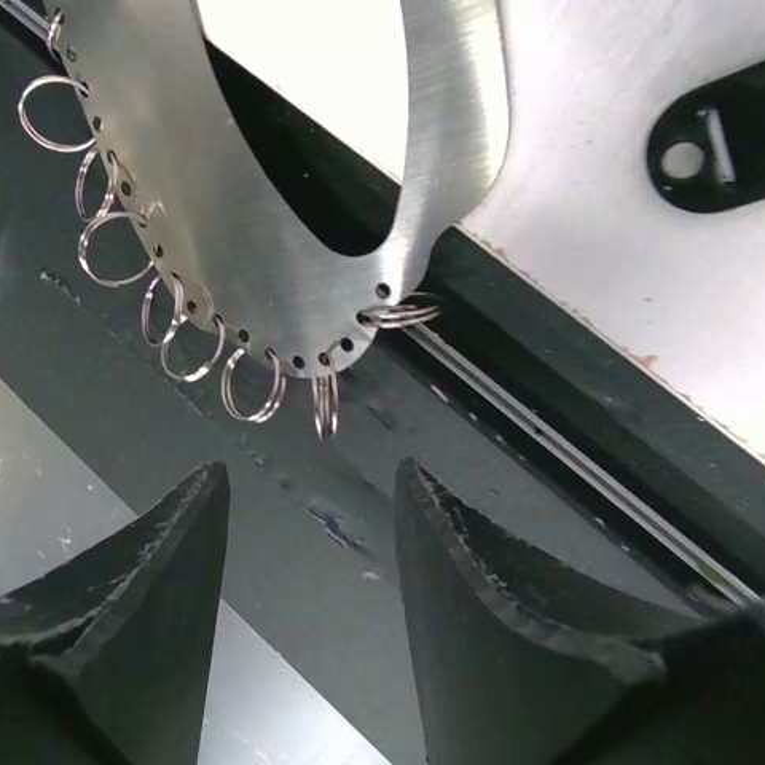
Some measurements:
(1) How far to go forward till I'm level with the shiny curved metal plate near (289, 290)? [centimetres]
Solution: Approximately 5 cm.
